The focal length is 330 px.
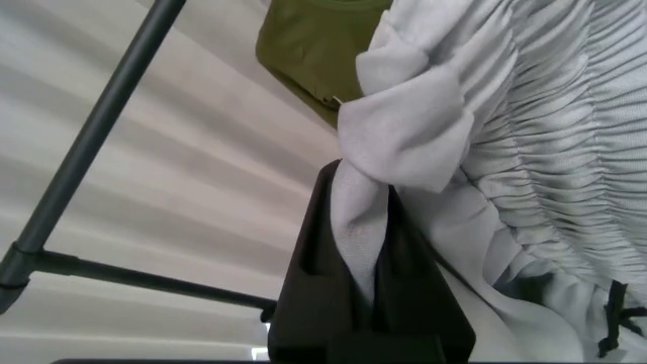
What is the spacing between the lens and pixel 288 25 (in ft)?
1.710

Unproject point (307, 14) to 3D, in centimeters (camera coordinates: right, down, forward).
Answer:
(-2.0, -26.0, 49.9)

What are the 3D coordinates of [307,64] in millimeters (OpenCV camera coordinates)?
(-23, -215, 586)

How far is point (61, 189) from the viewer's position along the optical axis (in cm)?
35.9

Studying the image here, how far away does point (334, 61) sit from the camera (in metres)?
0.571

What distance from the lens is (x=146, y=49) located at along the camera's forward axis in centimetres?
34.7

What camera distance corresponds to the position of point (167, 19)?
13.71 inches

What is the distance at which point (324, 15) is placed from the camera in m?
0.497

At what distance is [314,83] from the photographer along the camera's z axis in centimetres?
62.3

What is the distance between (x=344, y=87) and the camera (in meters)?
0.624

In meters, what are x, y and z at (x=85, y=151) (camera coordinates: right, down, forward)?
(-0.260, -0.036, 0.358)

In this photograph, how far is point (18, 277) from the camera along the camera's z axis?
1.213 ft
